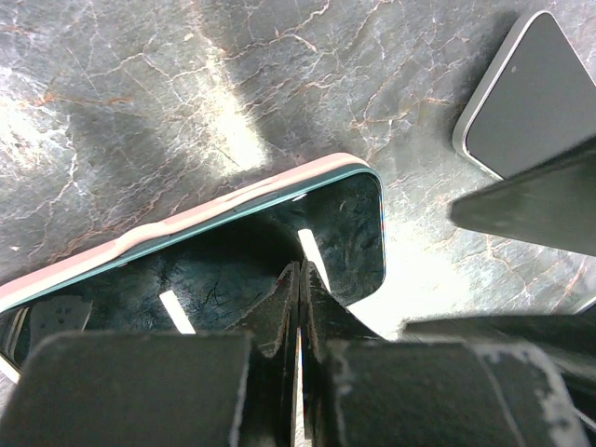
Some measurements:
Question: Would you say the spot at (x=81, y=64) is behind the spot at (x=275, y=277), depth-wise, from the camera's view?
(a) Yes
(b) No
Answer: (b) No

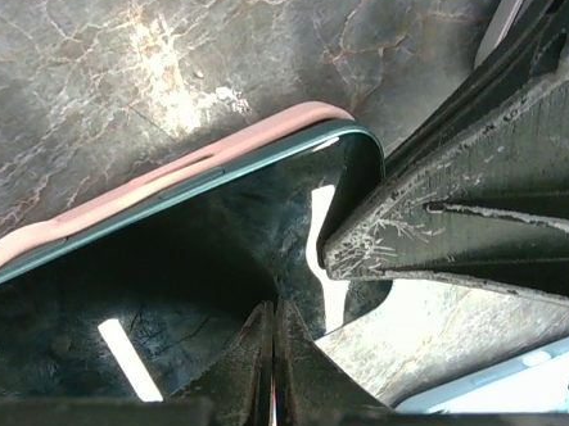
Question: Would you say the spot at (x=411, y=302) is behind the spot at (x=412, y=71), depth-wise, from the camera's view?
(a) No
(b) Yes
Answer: (b) Yes

